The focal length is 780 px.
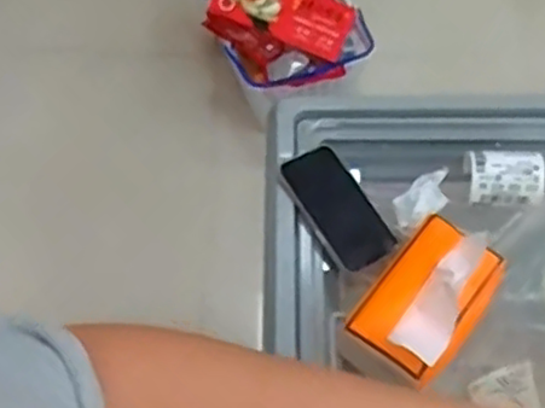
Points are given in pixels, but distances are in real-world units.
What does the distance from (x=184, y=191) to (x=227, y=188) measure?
0.405ft

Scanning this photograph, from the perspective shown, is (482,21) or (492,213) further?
(482,21)

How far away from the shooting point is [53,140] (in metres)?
2.129

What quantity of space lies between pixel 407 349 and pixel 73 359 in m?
0.390

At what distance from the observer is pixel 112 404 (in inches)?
15.89

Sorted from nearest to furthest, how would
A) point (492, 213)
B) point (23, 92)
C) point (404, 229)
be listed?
point (404, 229)
point (492, 213)
point (23, 92)

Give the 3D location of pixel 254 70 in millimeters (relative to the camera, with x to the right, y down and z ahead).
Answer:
(-40, -299, 1758)

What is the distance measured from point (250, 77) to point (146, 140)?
0.523 metres

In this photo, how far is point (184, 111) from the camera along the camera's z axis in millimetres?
2146

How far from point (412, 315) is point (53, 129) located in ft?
5.260

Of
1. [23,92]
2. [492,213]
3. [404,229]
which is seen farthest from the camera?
[23,92]

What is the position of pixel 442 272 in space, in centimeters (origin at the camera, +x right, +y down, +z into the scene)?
(15.7, 6.3, 71.9)

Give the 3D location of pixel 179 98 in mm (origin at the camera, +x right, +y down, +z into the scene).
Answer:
(-252, -287, 2138)

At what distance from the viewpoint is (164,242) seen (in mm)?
2211

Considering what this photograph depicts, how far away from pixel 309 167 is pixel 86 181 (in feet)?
4.696

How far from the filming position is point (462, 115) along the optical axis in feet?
2.934

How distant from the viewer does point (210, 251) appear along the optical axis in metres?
2.202

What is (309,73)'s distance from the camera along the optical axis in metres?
1.727

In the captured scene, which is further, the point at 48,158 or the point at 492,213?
the point at 48,158

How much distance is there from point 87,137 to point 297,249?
1442mm

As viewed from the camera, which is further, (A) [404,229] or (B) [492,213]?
(B) [492,213]

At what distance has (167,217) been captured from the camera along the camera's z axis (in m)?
2.213

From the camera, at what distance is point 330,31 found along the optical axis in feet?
5.448
